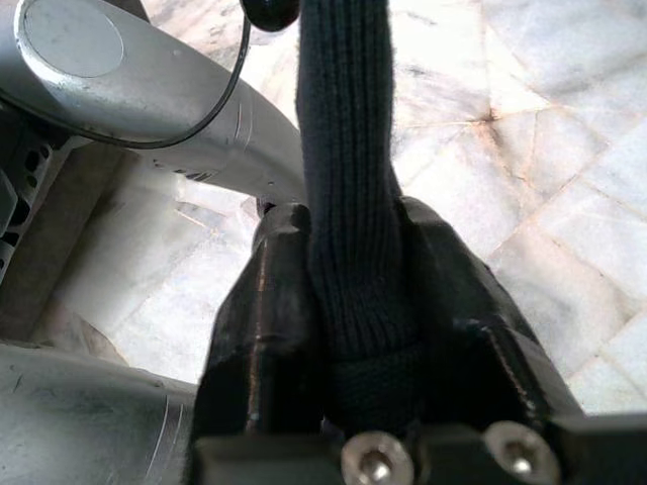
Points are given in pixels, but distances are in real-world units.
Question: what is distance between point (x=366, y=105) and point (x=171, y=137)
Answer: Approx. 0.262 meters.

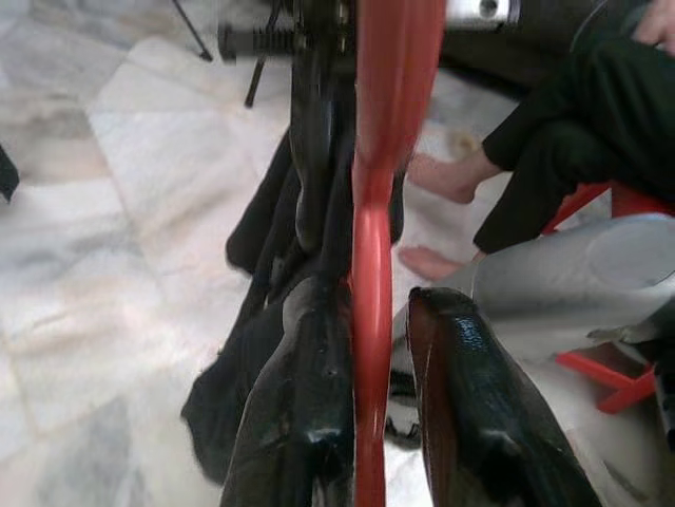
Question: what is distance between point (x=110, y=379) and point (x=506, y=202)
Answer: Approx. 0.814 meters.

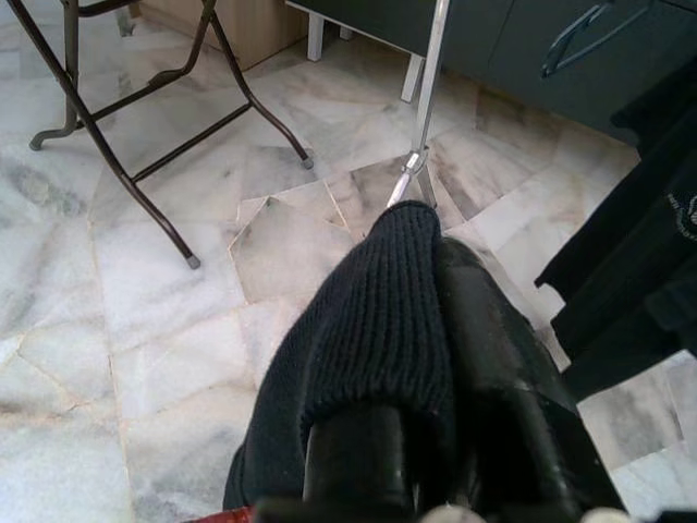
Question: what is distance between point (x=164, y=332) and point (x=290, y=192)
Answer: Approx. 0.493 meters.

